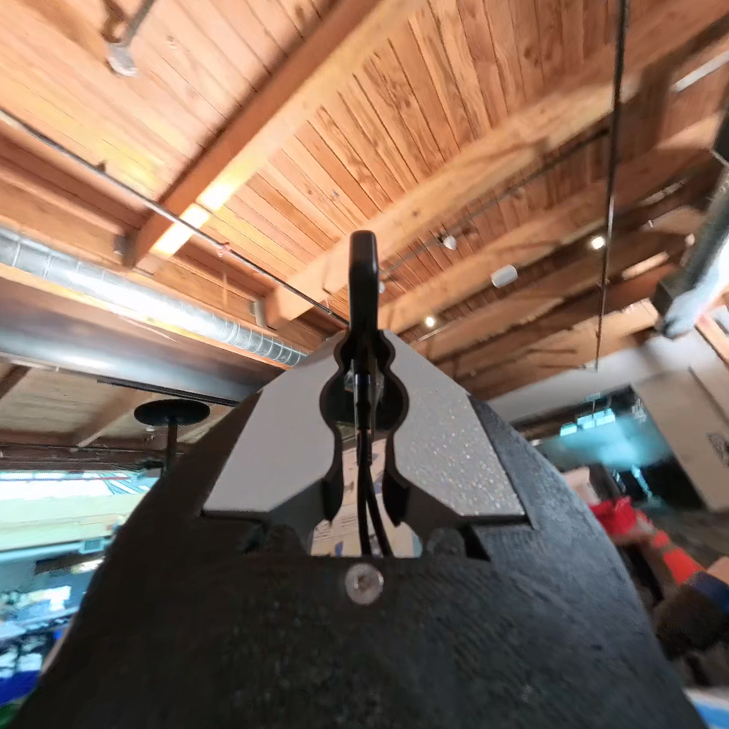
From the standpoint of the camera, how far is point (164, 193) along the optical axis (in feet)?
7.667

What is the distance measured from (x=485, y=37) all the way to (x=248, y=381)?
3.276m

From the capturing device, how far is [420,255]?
11.496 feet

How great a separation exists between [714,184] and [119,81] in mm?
5388

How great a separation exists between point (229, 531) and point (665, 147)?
14.514 feet

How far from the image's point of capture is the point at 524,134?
2.299 m

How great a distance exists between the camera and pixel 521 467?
0.239 ft

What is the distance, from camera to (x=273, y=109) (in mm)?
1778

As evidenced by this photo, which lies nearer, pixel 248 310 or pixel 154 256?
pixel 154 256

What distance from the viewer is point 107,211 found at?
2382 mm

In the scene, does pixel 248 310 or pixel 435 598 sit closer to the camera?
pixel 435 598

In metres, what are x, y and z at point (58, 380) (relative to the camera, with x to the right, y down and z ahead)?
(-3.861, 0.208, 4.120)

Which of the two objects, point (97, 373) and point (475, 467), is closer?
point (475, 467)

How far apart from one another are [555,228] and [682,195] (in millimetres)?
1629

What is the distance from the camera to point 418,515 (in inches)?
2.81

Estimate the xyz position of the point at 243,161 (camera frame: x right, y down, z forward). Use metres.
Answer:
(-0.716, -1.209, 1.919)

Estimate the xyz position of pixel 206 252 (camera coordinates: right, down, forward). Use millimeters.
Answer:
(-1404, -1001, 2881)

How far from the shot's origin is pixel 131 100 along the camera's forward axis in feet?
6.038

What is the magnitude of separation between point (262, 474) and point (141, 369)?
3.142 m

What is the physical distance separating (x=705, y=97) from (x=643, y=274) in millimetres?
2706

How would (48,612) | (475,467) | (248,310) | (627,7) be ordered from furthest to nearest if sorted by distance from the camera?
(48,612) → (248,310) → (627,7) → (475,467)

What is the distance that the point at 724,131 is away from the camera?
7.109ft

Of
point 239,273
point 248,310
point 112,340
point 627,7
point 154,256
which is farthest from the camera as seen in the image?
point 248,310
